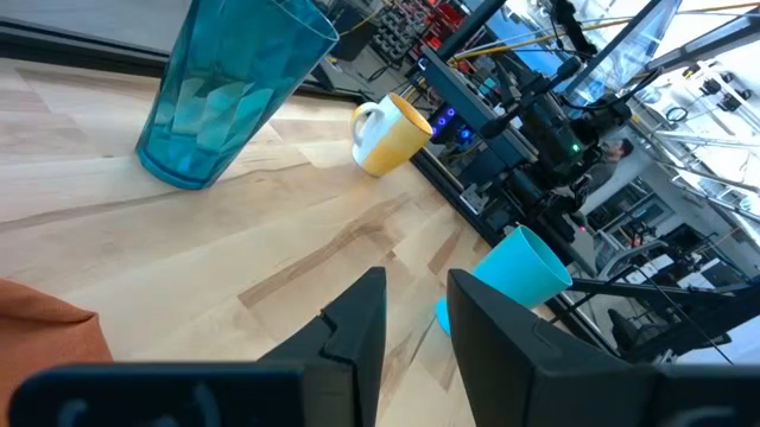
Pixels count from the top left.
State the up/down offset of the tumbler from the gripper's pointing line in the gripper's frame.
1.9 in up
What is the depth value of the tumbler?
About 10.3 in
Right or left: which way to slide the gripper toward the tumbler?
Left
